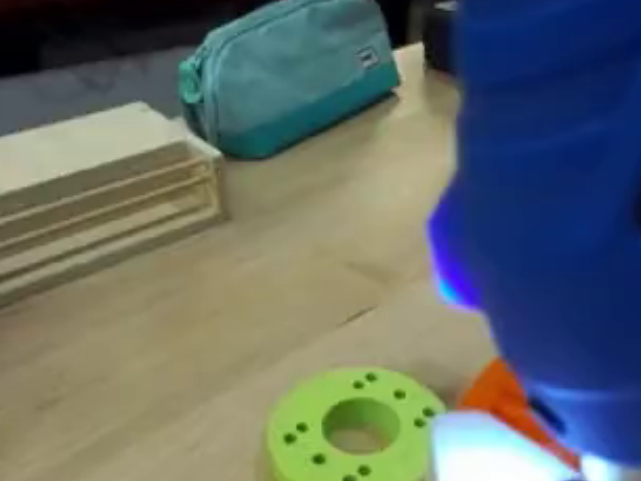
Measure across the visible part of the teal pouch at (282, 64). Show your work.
Real span ≈ 10.5 cm
Opposite edges: (256, 11), (316, 131)
Span in the image = √((316 − 256)² + (131 − 11)²) = 134 px
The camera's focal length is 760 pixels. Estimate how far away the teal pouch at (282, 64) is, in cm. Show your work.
Distance from the camera = focal length × real span / span in the image = 760 × 10.5 / 134 = 59.6 cm
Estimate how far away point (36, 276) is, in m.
0.466
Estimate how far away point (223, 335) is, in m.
0.447
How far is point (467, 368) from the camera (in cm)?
43.4
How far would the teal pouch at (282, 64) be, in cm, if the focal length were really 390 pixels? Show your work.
Distance from the camera = focal length × real span / span in the image = 390 × 10.5 / 134 = 30.6 cm
